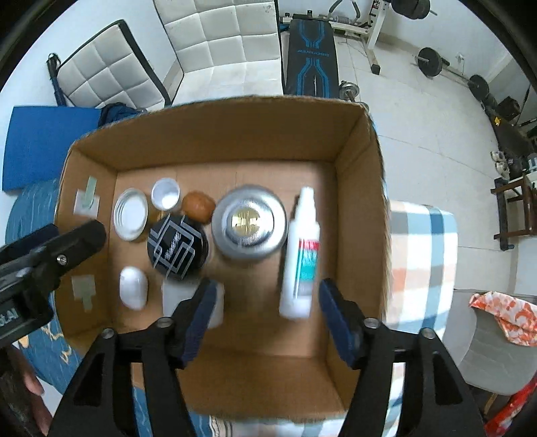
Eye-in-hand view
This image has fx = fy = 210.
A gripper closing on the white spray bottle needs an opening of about 1.1 inches.
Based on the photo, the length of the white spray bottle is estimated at 4.8 inches.
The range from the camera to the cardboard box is 7.3 inches.
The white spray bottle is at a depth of 7.1 inches.
